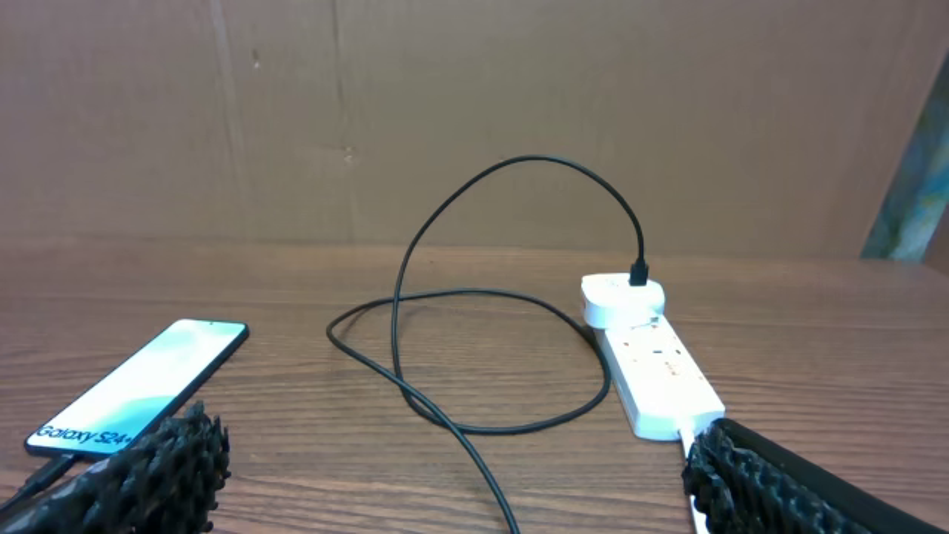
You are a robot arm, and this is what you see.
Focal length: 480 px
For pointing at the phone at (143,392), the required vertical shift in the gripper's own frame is down.
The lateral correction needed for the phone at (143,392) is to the left.
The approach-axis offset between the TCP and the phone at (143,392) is 217 millimeters.
